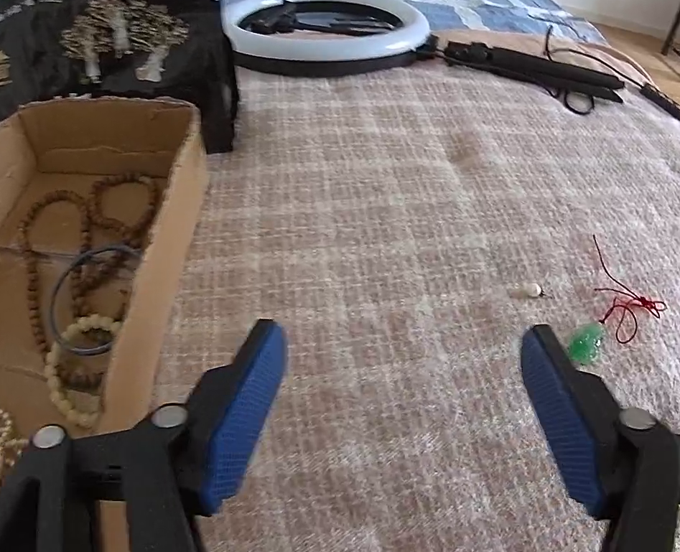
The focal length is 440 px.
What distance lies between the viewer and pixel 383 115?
0.36 metres

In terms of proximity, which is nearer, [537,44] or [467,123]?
[467,123]

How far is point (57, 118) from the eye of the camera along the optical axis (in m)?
0.26

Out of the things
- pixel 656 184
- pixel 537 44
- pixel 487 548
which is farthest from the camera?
pixel 537 44

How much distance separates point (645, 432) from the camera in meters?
0.06

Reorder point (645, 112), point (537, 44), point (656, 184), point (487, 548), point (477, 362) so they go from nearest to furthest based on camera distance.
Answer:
point (487, 548), point (477, 362), point (656, 184), point (645, 112), point (537, 44)

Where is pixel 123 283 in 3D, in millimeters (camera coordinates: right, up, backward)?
(-128, -8, -239)

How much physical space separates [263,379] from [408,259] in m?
0.18

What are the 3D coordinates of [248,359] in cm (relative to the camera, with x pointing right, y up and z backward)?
(-2.1, -1.9, -10.0)

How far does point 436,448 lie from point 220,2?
0.29 m

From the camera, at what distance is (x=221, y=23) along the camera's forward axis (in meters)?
0.25

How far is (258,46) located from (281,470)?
1.205 feet

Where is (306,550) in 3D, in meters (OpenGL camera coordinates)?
(-0.019, -0.123, -0.171)

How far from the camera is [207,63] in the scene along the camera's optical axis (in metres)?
0.26

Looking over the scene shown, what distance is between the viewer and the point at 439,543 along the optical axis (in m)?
0.17

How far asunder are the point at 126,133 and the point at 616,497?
317 millimetres

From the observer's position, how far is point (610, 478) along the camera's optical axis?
0.06 metres

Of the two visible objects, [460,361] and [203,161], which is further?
[203,161]

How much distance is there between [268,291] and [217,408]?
0.554ft

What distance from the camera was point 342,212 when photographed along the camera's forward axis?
288mm

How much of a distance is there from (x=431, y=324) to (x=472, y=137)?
0.608 feet

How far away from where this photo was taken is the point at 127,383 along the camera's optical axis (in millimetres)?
167

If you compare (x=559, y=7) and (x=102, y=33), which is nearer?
(x=102, y=33)
